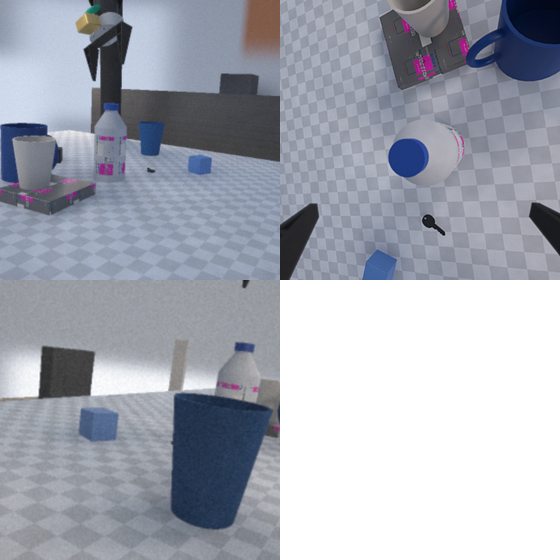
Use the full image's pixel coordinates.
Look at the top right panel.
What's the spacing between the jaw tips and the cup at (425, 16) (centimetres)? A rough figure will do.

21 centimetres

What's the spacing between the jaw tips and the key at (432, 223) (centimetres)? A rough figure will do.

24 centimetres

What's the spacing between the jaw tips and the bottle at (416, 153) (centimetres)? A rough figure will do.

7 centimetres

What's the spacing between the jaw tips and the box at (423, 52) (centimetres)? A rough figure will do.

25 centimetres

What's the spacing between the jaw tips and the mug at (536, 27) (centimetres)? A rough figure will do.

28 centimetres

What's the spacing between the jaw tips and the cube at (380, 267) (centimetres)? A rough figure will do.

28 centimetres

